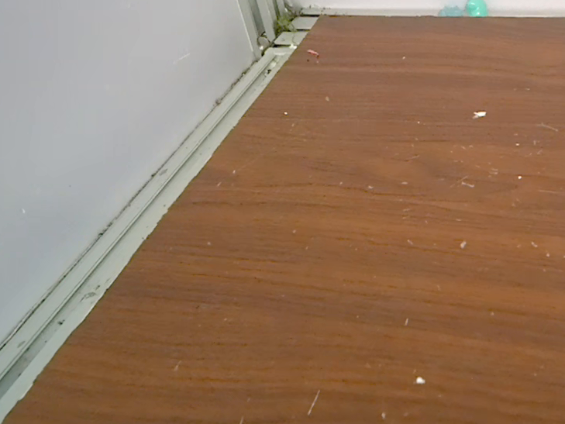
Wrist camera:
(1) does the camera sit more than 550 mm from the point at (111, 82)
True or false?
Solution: false
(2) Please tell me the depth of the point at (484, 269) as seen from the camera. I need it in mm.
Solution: roughly 224 mm
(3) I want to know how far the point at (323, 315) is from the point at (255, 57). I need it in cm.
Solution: roughly 29.2 cm
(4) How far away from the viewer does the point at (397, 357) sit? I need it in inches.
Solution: roughly 8.2 in
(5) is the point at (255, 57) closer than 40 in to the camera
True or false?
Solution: true
